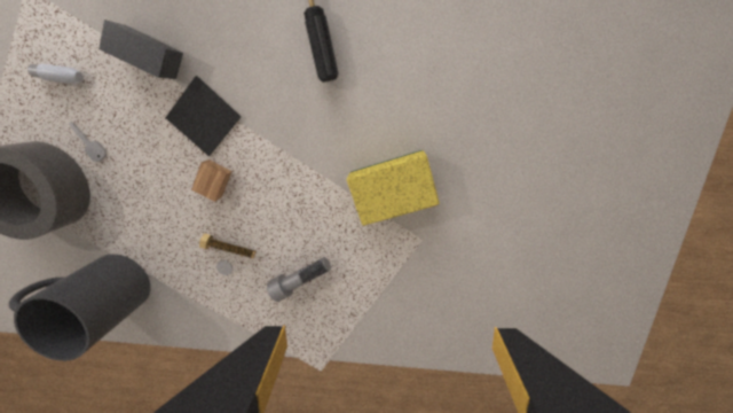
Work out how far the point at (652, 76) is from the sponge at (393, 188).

11.7 inches

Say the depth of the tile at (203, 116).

15.7 inches

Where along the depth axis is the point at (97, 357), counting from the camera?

55.2 inches

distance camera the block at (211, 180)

16.0 inches

